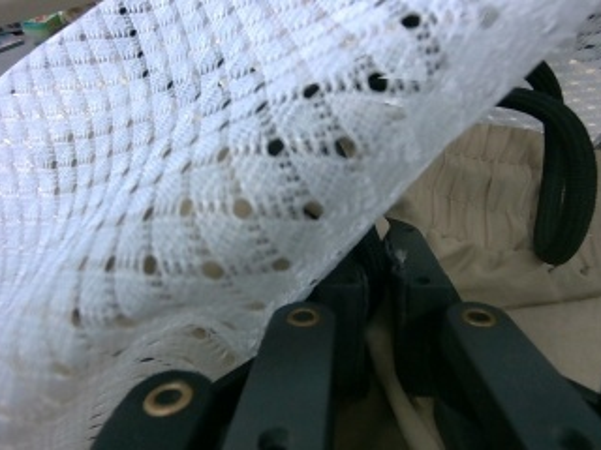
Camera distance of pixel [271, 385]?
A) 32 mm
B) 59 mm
B
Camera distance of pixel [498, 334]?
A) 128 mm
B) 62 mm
B
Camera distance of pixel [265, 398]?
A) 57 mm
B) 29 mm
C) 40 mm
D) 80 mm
A
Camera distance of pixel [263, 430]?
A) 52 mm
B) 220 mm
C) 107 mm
A
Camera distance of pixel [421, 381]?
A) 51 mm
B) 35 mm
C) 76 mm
C
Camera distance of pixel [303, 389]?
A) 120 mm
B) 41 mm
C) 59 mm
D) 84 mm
C
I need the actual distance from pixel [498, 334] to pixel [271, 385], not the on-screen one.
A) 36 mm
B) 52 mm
A
